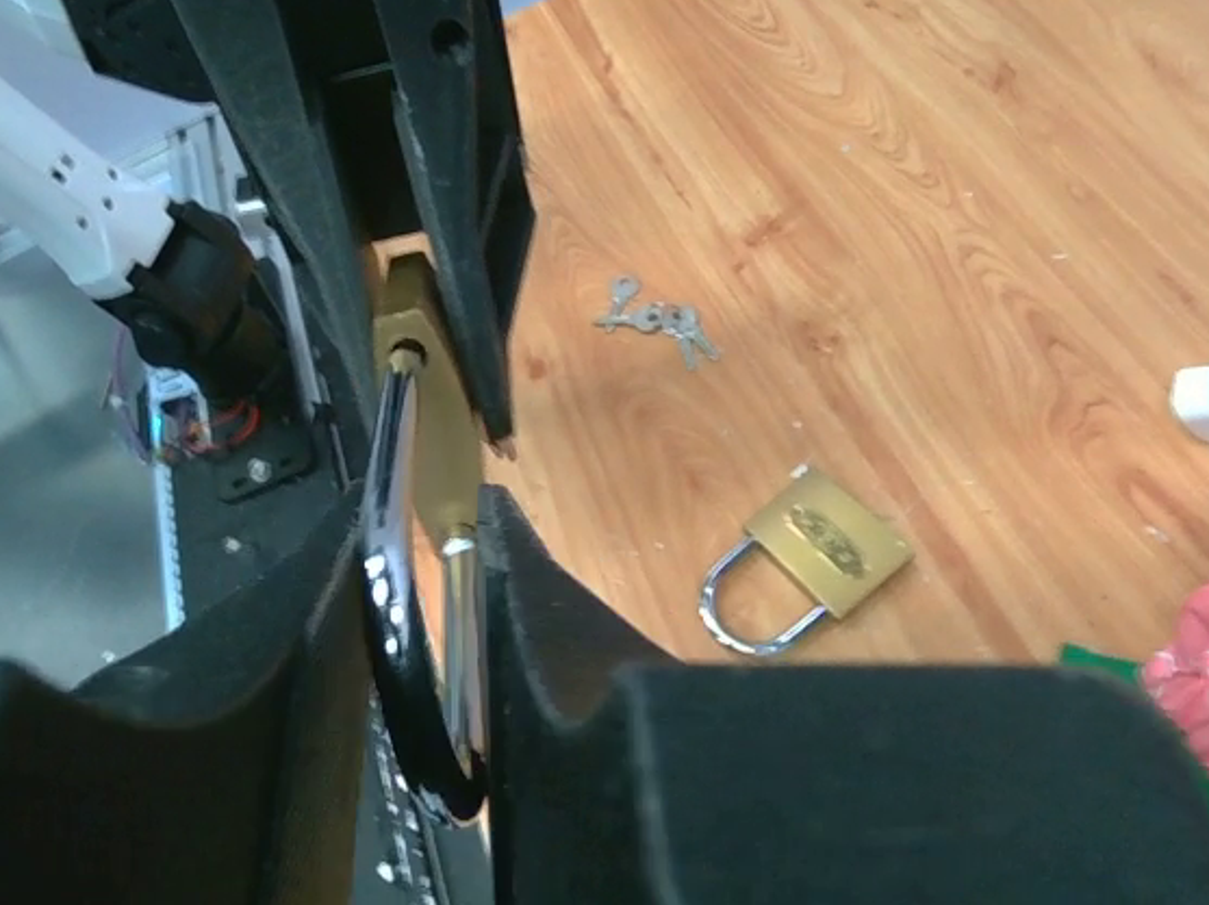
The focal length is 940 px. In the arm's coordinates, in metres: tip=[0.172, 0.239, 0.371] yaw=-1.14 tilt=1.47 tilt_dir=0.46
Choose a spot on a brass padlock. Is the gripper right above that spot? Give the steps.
Brass padlock: at (825, 539)
Where the gripper would land: (666, 837)
Gap right in the image ≈ 0.095 m
Gap up in the image ≈ 0.130 m
Image right, in the arm's axes = (cos(yaw), sin(yaw)) = (cos(-1.14), sin(-1.14)) = (0.418, -0.909)
Image up, in the arm's axes = (-sin(yaw), cos(yaw)) = (0.909, 0.418)
Move = gap right * image right + gap up * image up = 0.095 * (0.418, -0.909) + 0.130 * (0.909, 0.418) = (0.158, -0.032) m
Target = tip + move = (0.172, 0.239) + (0.158, -0.032) = (0.330, 0.207) m
Distance to move = sqrt(0.158^2 + (-0.032)^2) = 0.161 m
Lined up (within 0.02 m)? 0.161 >= 0.02, so no
